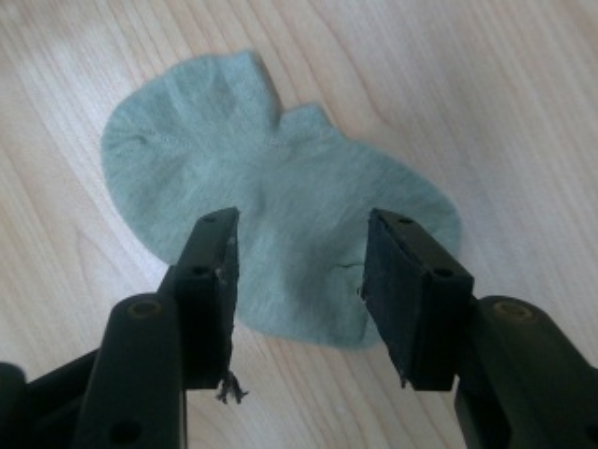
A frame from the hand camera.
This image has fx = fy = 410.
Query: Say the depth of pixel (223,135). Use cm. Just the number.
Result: 15.4
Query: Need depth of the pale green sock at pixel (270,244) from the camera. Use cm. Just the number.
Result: 16.0
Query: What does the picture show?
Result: A pale green sock lies on a light wood-grain surface, with two dark gripper fingers reaching in from the bottom.
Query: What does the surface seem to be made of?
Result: It seems to be made of wood or a wood-look laminate.
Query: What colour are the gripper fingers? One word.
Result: Black
